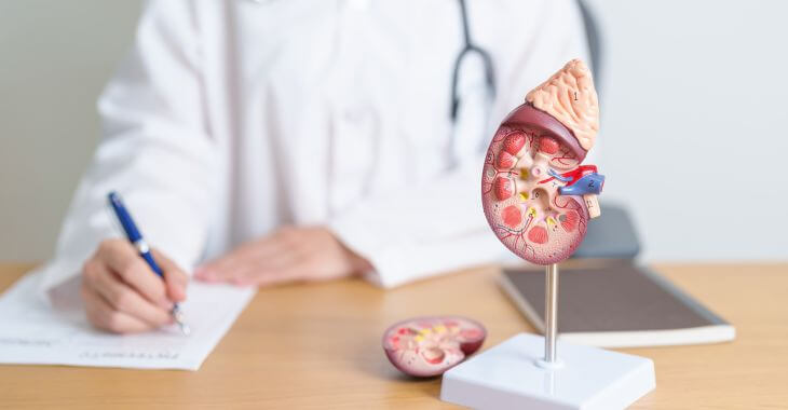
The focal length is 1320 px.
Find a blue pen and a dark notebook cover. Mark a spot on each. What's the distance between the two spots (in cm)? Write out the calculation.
Blue pen: at (143, 249), depth ≈ 110.8 cm
Dark notebook cover: at (616, 306), depth ≈ 109.9 cm
Gap in the image plane ≈ 39.9 cm
Depth gap = 110.8 − 109.9 = 0.9 cm
Straight-line distance = √(gap in the image plane² + depth gap²) = √(39.9² + 0.9²) = 39.9 cm
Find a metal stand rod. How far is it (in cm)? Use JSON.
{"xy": [551, 312], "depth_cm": 94.7}
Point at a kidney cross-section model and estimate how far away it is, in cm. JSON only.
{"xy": [544, 169], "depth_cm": 91.8}
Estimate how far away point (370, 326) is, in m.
1.10
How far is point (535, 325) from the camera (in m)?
1.08
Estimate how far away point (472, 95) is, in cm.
146.2
